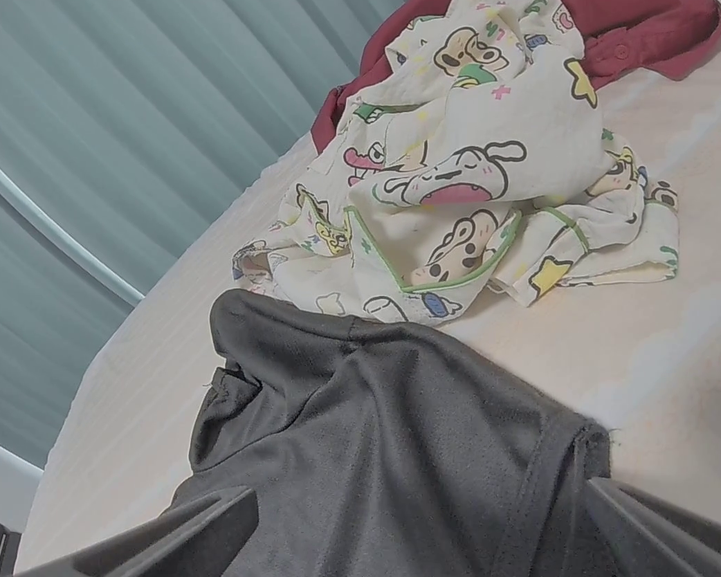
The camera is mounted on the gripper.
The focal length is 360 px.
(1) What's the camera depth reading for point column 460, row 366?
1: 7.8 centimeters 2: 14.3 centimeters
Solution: 2
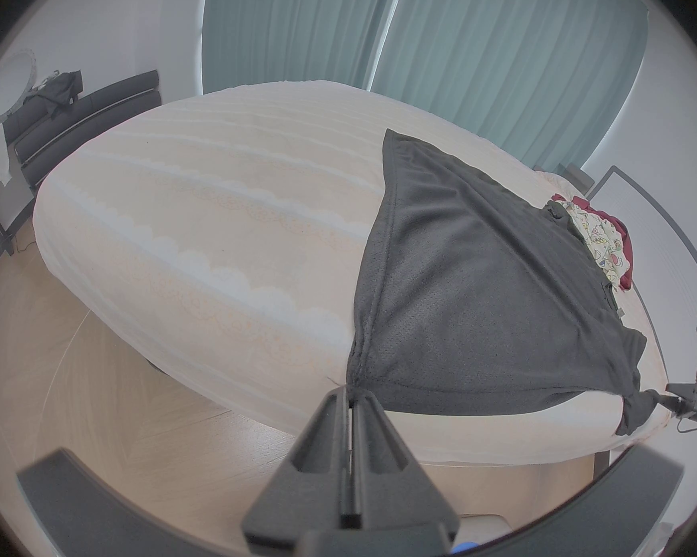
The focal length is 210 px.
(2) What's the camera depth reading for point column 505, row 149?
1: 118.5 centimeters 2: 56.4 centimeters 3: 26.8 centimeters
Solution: 1
